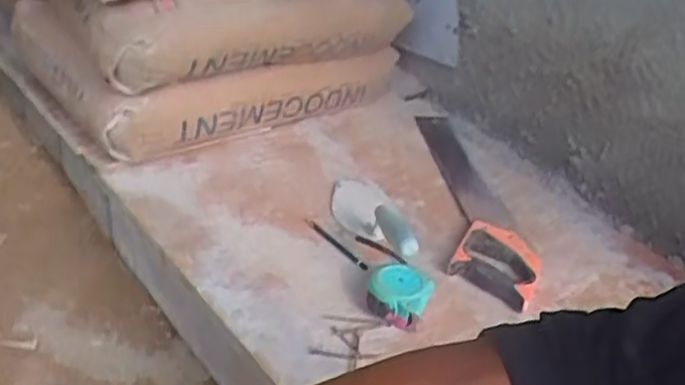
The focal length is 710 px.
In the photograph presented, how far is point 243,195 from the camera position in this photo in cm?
105.5

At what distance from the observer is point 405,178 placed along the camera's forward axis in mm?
1151

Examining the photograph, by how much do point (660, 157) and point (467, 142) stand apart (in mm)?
346

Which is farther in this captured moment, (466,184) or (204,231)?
(466,184)

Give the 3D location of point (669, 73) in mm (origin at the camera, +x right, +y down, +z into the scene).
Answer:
(482, -176, 1047)

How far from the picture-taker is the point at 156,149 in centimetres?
102.9

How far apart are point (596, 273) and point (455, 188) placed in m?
0.245

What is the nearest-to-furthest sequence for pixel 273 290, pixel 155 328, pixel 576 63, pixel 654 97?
1. pixel 273 290
2. pixel 155 328
3. pixel 654 97
4. pixel 576 63

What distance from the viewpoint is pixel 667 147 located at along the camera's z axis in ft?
3.538

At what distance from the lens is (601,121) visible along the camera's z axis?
1167mm

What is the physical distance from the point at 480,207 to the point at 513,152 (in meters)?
0.275

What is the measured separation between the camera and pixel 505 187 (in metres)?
1.168

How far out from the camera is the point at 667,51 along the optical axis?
1.043 metres

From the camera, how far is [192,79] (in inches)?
40.69

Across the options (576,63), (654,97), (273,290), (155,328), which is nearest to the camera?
(273,290)

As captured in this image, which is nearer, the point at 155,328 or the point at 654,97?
the point at 155,328

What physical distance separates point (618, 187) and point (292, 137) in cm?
54.3

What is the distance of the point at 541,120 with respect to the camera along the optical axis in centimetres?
128.2

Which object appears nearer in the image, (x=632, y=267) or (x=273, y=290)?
(x=273, y=290)

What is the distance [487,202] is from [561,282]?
190 millimetres

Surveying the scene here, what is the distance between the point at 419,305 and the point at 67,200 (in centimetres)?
62.2

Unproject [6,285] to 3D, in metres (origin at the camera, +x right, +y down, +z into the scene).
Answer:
(-0.477, 0.132, 1.008)

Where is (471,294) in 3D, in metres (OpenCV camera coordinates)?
(0.168, 0.133, 0.923)
